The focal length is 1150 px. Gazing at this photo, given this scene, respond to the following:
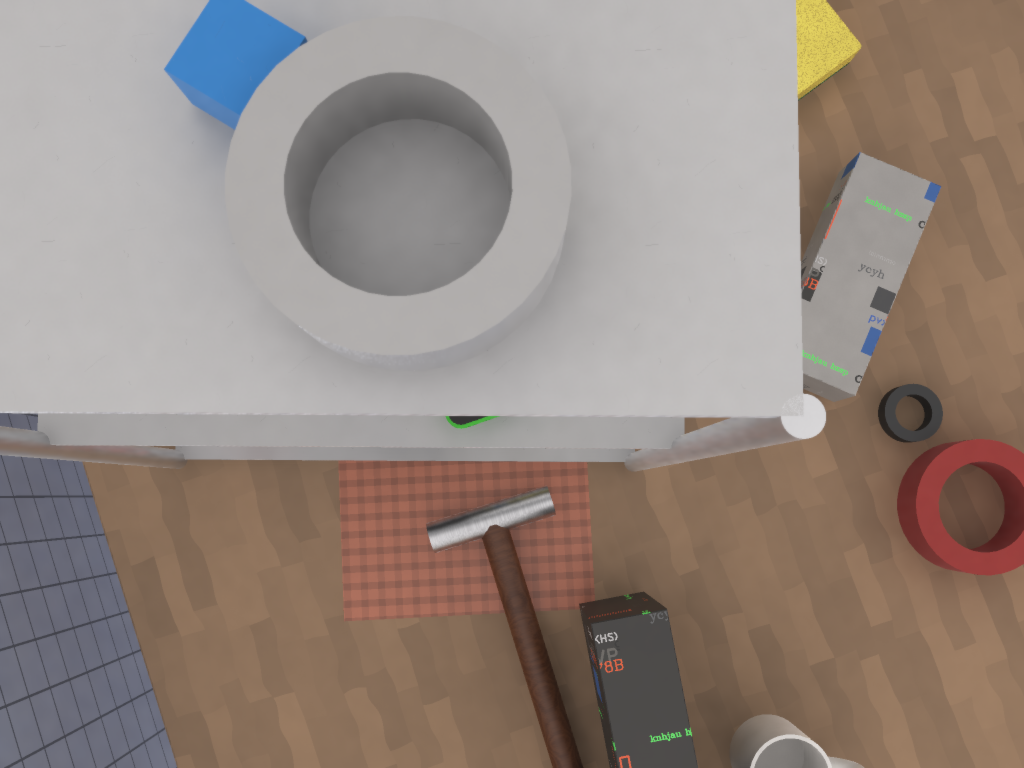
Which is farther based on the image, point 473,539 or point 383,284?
point 473,539

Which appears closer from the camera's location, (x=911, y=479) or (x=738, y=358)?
(x=738, y=358)

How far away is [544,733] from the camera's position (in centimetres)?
97.3

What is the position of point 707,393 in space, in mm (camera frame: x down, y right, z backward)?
(4, 72, -422)

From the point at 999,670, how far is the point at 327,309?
834mm

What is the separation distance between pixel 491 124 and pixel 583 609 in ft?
2.061

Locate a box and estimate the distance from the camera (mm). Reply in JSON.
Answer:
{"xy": [857, 269], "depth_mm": 966}

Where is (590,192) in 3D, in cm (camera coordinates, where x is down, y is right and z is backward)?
(-7.2, 2.9, -43.0)

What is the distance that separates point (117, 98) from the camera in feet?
1.422

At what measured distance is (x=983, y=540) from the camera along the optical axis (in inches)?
39.71

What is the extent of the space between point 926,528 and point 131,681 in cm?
97.6

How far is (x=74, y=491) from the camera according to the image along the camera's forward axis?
1.456 metres

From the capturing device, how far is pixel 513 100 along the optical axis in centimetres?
38.4

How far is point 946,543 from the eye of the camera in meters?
0.961

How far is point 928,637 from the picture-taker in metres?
1.001

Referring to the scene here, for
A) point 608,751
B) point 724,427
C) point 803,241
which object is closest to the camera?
point 724,427

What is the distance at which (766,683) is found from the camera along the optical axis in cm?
99.7

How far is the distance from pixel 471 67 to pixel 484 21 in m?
0.060
